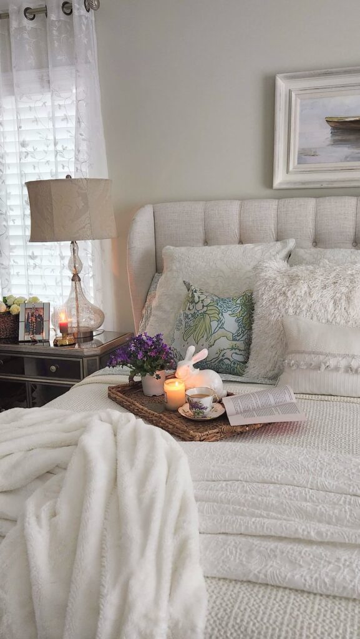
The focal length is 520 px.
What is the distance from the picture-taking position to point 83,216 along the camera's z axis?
256 centimetres

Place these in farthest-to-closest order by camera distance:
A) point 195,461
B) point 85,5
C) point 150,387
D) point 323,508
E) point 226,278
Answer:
point 85,5 → point 226,278 → point 150,387 → point 195,461 → point 323,508

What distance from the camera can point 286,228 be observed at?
2.63 meters

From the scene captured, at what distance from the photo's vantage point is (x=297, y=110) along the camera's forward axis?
262cm

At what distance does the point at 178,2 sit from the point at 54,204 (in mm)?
1292

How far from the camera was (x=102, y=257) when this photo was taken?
308cm

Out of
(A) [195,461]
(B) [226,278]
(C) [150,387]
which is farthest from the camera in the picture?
(B) [226,278]

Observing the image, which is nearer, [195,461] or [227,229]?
[195,461]

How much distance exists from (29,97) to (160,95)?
815 mm

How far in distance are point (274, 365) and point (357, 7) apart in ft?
5.89

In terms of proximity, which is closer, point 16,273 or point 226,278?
point 226,278

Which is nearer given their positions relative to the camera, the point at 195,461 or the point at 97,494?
the point at 97,494

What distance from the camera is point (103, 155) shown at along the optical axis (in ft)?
9.88

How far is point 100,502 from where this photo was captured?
3.40 ft

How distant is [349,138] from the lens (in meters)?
2.57

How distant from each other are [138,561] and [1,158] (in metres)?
2.85

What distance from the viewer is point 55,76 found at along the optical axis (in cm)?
300

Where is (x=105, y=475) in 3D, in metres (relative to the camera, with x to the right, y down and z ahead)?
(-0.16, 0.33, 1.10)

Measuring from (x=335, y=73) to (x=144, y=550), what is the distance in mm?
2408

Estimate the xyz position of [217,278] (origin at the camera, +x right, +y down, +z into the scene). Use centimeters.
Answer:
(17, -19, 238)

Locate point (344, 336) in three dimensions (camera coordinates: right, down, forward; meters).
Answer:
(0.57, 0.06, 1.79)

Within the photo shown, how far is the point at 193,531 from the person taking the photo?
99 centimetres

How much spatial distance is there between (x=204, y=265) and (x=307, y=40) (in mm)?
1251
